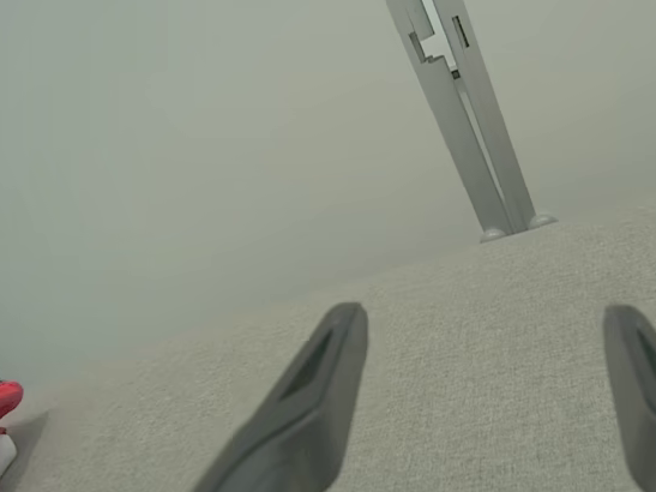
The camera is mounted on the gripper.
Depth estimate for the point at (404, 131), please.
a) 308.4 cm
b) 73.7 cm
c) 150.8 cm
b
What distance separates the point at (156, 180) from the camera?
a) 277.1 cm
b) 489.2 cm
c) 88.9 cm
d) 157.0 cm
c
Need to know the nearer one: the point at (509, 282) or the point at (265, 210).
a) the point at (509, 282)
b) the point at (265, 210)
a
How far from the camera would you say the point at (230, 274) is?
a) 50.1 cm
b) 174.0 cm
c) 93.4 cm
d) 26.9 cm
c
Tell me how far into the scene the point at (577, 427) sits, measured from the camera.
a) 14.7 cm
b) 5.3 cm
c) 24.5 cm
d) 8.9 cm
c
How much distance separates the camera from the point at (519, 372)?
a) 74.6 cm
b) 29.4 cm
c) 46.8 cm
b
